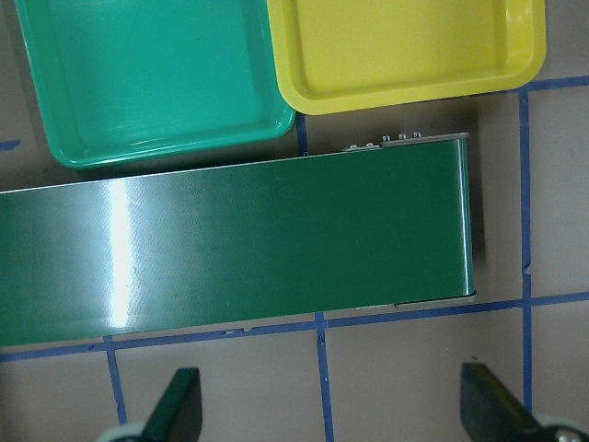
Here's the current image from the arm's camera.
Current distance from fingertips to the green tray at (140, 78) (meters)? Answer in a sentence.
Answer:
I'd put it at 0.389 meters.
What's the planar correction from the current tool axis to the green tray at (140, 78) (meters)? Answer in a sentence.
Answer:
It's 0.174 meters left and 0.172 meters up in the gripper's frame.
